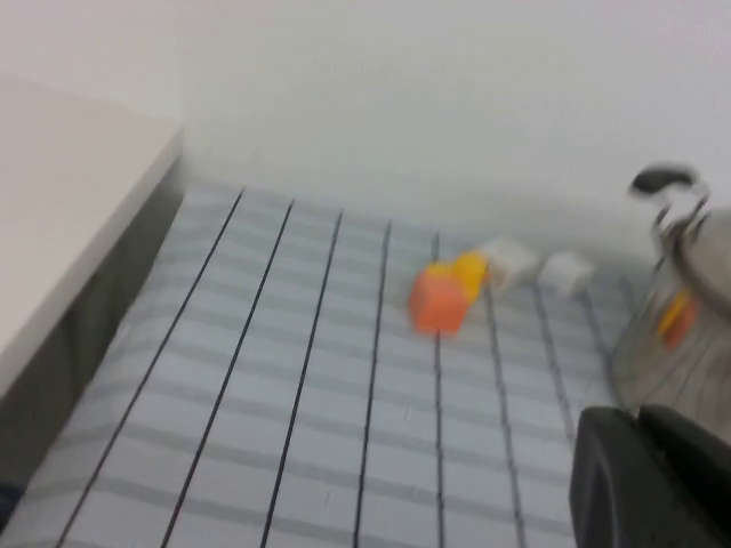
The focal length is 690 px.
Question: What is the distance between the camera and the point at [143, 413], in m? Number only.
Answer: 0.421

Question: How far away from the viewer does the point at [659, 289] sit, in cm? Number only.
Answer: 49.8

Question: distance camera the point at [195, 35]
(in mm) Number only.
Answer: 629

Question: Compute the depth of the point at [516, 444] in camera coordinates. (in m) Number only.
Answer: 0.471

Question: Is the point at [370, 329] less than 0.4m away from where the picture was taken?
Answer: No.

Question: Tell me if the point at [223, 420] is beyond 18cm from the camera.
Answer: Yes.

